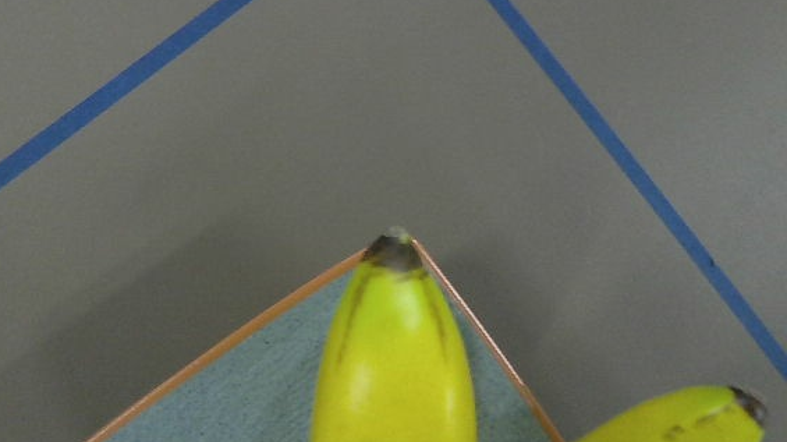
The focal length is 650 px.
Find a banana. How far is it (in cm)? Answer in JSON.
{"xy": [394, 393], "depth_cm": 15.7}
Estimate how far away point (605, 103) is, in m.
0.350
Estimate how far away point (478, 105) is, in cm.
34.0
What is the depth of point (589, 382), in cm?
33.8
